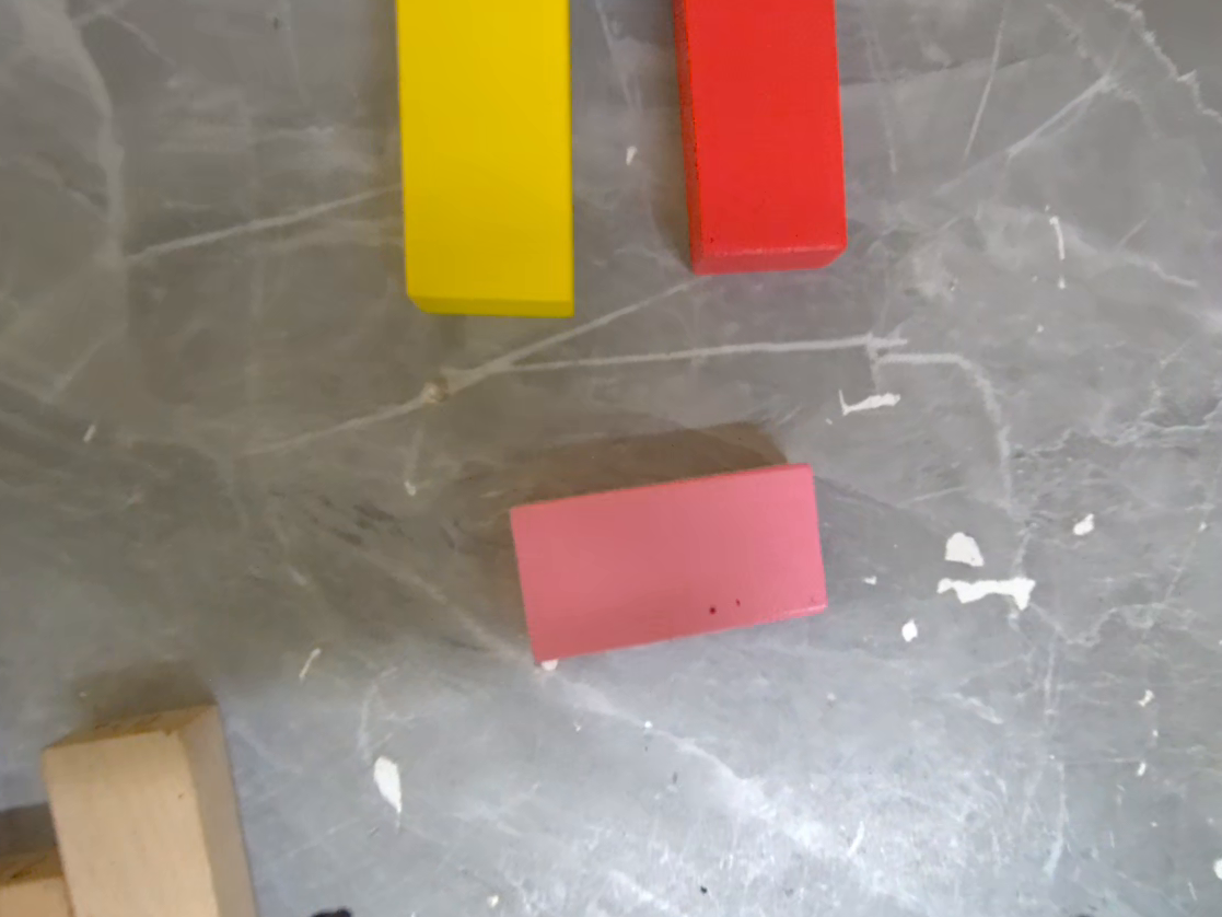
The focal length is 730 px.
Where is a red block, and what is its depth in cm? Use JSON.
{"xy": [760, 88], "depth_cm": 13.9}
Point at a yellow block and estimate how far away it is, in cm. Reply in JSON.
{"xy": [485, 116], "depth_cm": 13.2}
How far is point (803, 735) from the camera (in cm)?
16.7
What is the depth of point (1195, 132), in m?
0.168
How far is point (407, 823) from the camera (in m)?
0.156
